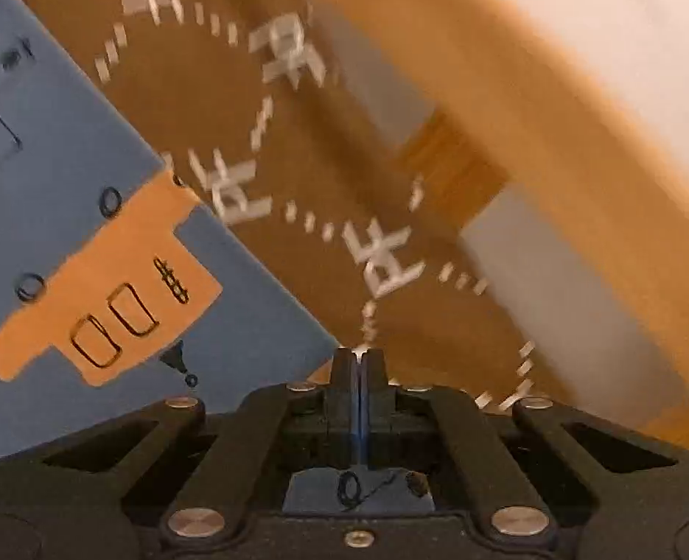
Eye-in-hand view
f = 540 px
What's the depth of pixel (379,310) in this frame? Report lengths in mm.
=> 228 mm
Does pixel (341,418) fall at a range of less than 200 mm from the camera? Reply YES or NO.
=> YES
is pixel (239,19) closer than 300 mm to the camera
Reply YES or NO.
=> YES
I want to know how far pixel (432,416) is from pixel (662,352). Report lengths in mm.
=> 183 mm
